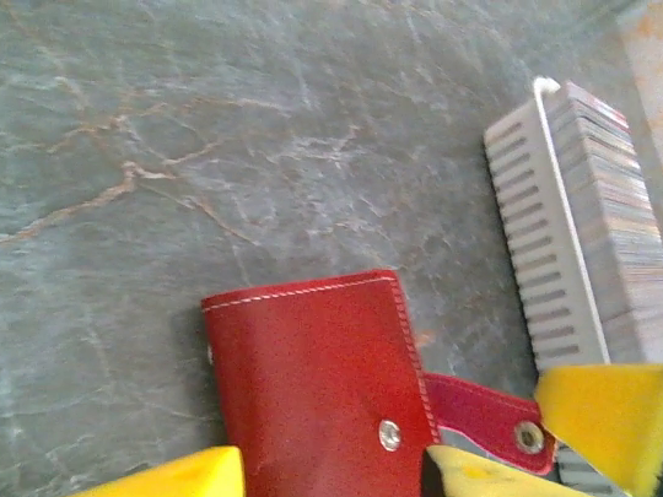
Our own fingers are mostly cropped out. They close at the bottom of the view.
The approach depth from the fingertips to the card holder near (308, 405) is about 3.9 centimeters.
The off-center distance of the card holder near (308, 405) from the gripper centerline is 0.7 centimeters left.
